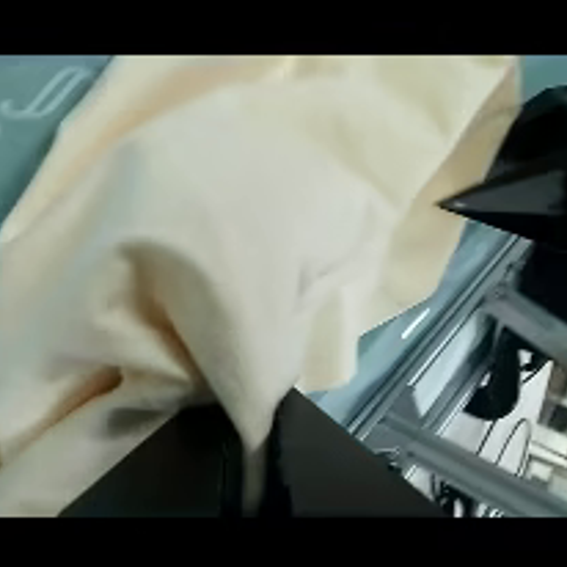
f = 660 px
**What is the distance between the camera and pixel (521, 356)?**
64.9 cm

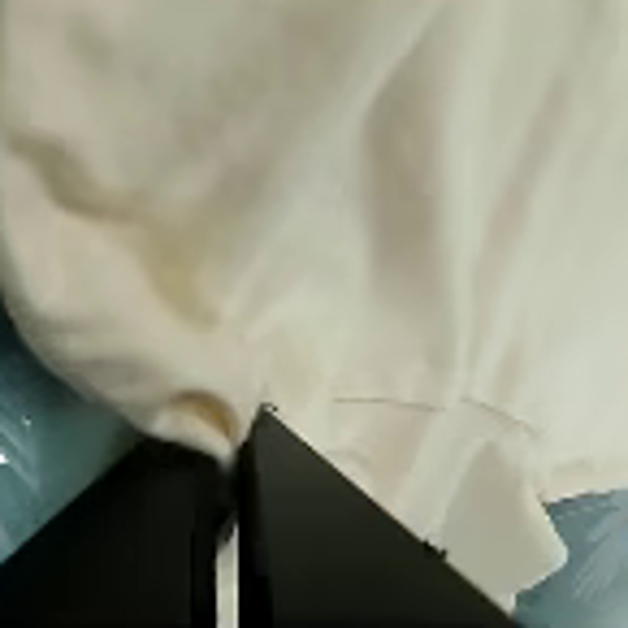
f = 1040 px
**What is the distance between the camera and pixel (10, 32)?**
12.4 cm

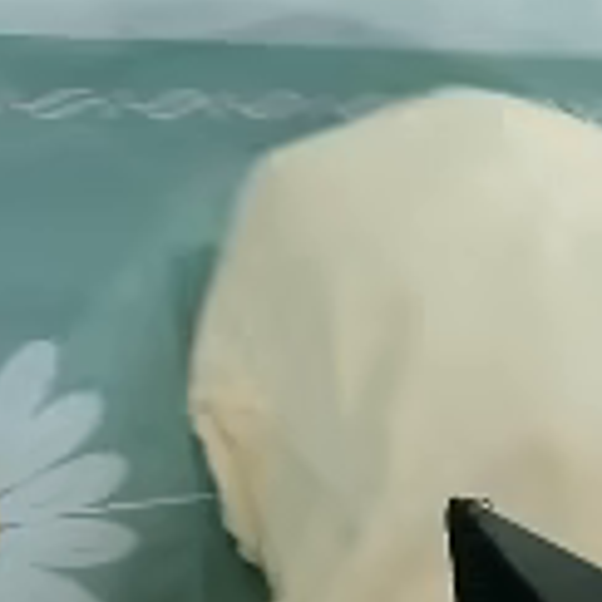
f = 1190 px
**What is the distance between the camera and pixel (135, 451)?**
32.9 cm

